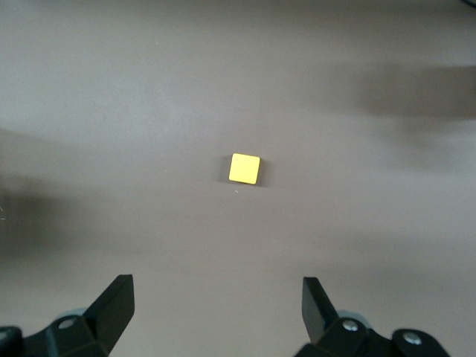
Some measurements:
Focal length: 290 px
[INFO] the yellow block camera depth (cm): 52
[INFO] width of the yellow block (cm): 5
